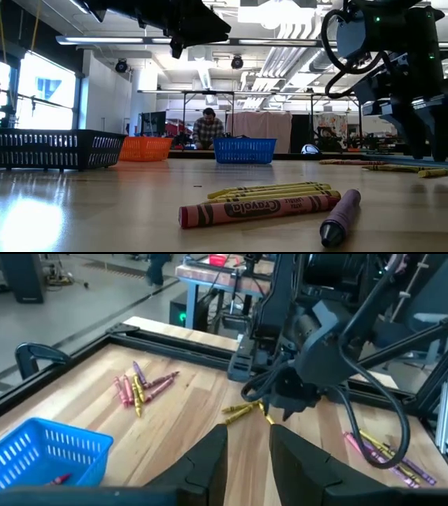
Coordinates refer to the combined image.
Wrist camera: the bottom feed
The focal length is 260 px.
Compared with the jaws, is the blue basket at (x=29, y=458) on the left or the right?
I'm going with left.
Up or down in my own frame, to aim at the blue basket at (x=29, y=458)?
Head down to aim at the blue basket at (x=29, y=458).
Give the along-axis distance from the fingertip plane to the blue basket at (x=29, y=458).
About 6.8 inches, forward only.
